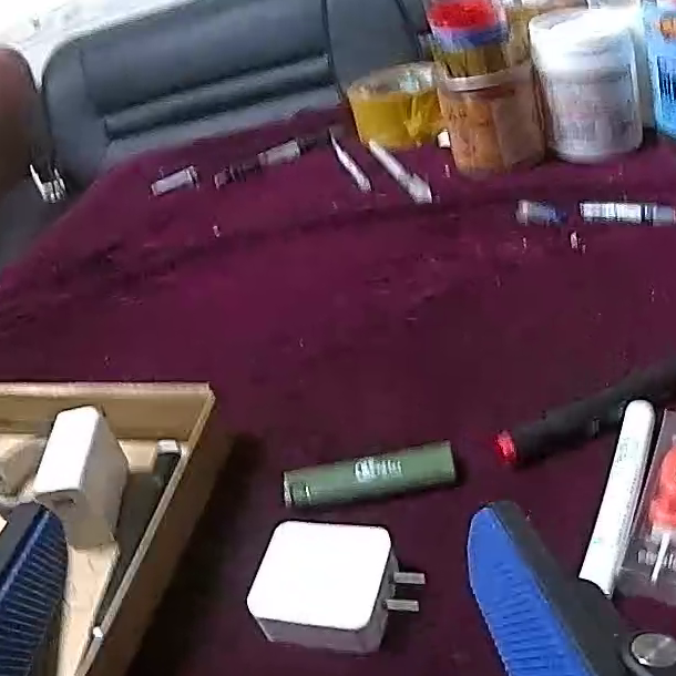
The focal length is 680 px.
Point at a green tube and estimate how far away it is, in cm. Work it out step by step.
Pixel: (372, 473)
Opposite edges: (282, 496), (458, 462)
Apparent size = √((458 − 282)² + (496 − 462)²) = 179 px
True size ≈ 8.1 cm
Depth = focal length × true size ÷ apparent size = 680 × 8.1 ÷ 179 = 30.8 cm
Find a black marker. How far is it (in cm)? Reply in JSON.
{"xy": [614, 400], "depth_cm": 28.2}
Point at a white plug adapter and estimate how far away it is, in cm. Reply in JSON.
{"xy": [323, 587], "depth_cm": 24.5}
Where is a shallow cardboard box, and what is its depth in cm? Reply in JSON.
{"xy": [176, 493], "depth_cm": 29.9}
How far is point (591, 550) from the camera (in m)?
0.231
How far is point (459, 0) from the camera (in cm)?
46.8
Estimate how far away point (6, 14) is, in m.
1.789
